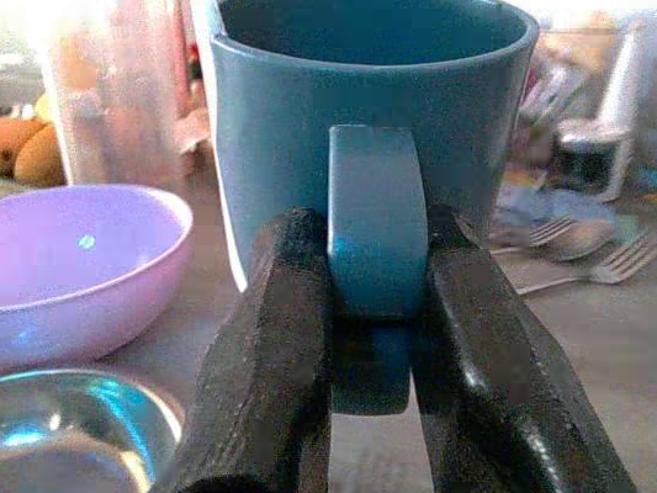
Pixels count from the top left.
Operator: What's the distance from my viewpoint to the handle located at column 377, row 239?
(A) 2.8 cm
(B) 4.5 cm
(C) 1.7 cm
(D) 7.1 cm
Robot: D
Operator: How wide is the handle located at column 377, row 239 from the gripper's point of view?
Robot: 1.4 cm
